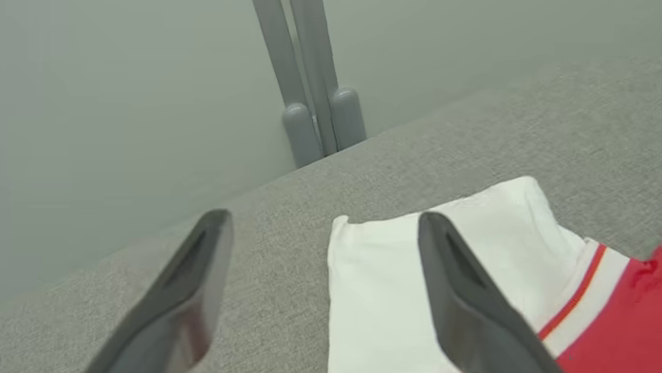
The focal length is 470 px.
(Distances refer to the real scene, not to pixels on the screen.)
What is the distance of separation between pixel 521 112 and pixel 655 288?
17.0 cm

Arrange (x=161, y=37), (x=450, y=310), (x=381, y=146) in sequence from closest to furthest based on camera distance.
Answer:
(x=450, y=310)
(x=381, y=146)
(x=161, y=37)

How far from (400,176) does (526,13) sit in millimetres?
478

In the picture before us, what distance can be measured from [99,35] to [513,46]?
0.552m

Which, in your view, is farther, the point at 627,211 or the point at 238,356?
the point at 627,211

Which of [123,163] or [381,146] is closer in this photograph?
[381,146]

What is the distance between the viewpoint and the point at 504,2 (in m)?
0.638

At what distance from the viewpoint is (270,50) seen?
561 millimetres

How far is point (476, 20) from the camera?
0.639m

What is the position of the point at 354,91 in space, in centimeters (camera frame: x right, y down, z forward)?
(3.1, -12.8, 63.1)

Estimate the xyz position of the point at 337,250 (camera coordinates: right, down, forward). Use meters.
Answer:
(0.003, 0.037, 0.267)

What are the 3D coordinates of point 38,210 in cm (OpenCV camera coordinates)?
(-36.8, 3.0, 56.1)

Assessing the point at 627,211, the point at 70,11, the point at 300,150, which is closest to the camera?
the point at 627,211

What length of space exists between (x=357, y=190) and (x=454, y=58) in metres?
0.422

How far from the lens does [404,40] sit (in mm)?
616

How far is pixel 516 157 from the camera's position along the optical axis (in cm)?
30.9

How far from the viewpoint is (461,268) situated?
8.9 centimetres

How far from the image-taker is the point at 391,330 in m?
0.223

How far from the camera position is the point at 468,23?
2.088 ft

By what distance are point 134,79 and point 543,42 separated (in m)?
0.579

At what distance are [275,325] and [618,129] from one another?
10.03 inches

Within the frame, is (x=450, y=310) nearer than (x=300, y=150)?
Yes

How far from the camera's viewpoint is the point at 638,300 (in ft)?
0.692
